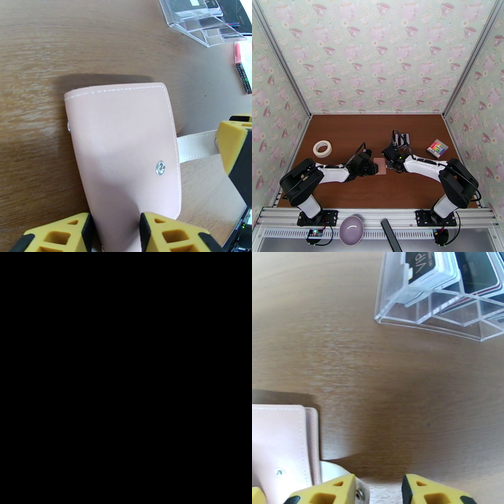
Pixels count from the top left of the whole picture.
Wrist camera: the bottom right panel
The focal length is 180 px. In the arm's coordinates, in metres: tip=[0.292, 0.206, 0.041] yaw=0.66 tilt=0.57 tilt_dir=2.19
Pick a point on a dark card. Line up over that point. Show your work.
Dark card: pixel (417, 270)
Where the gripper would land: (388, 459)
Gap right in the picture ≈ 0.018 m
Gap up in the picture ≈ 0.125 m
Picture right, in the arm's axes = (cos(yaw), sin(yaw)) = (cos(0.66), sin(0.66)) = (0.790, 0.613)
Picture up, in the arm's axes = (-sin(yaw), cos(yaw)) = (-0.613, 0.790)
Move = gap right × picture right + gap up × picture up = 0.018 × (0.790, 0.613) + 0.125 × (-0.613, 0.790) = (-0.062, 0.110) m
Target = tip + move = (0.292, 0.206) + (-0.062, 0.110) = (0.230, 0.316) m
Length of the move = √((-0.062)² + 0.110²) = 0.126 m
Lined up to begin with (within 0.02 m)? 0.126 ≥ 0.02, so no
